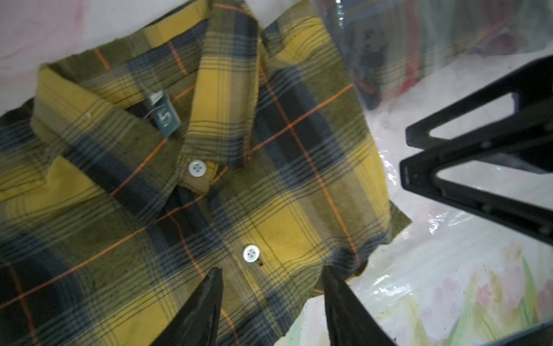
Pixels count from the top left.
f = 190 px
**Operator check: the cloth @ (118,229) left or right of TCP? Tell me briefly.**
Should be left.

**How much more must the gripper move forward for its fingers to be level with the cloth @ (118,229)? Tell me briefly.**
Estimated 4.1 centimeters.

